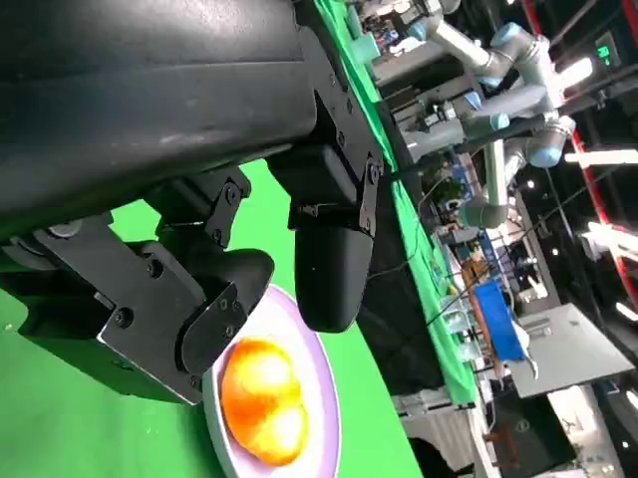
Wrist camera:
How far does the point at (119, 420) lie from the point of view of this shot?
0.211 m
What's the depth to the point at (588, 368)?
1.111 m
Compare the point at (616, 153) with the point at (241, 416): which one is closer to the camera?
the point at (241, 416)
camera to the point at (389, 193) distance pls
1.064 m
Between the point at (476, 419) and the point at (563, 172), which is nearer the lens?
the point at (476, 419)
